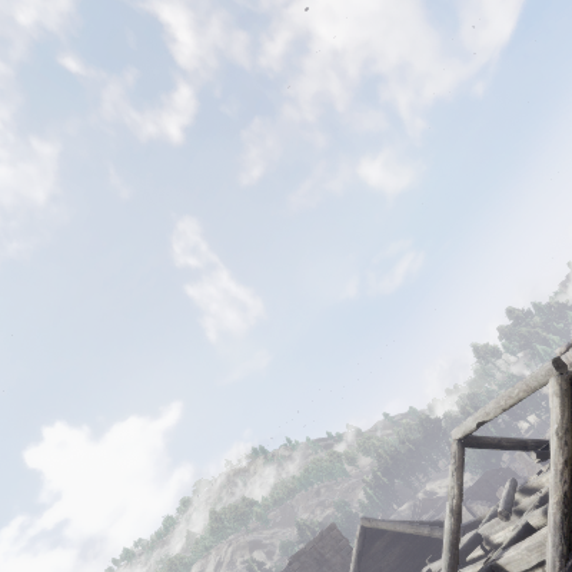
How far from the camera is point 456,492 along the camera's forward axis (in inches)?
535

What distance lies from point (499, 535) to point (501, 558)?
6118 millimetres

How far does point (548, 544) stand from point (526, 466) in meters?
38.0

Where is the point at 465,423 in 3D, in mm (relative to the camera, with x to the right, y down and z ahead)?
(5769, 4510, 14429)

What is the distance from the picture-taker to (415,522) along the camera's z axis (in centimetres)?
2195

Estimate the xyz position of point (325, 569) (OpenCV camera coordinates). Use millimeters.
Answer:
(2517, 18131, 27635)

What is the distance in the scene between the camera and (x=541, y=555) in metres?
10.5

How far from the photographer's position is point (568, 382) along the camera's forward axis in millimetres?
11130

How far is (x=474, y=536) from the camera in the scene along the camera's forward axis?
17.6m

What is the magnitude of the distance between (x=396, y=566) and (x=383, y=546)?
982mm

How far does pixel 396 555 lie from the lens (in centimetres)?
2079

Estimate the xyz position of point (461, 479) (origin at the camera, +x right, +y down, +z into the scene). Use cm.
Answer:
(549, 613, 1390)

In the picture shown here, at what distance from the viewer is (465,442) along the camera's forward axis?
14968mm

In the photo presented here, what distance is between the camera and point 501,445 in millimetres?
15250

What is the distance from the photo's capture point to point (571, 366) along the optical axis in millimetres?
17036
